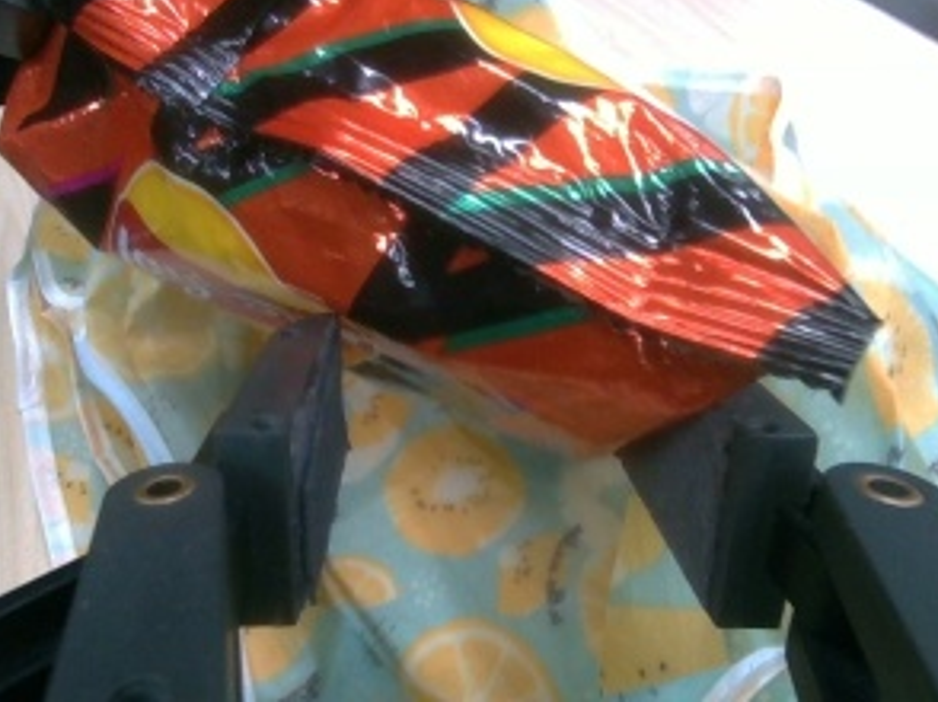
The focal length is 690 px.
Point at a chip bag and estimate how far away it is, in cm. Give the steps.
Location: (291, 129)
Opposite edges: (52, 15), (840, 386)
Size in the image = √((840 - 52)² + (386 - 15)²) = 871 px
Physical size ≈ 11.0 cm
Depth = focal length · physical size / size in the image = 690 · 11.0 / 871 = 8.7 cm
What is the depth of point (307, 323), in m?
0.093
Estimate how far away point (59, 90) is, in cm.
10.2
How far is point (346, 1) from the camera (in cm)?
9.4
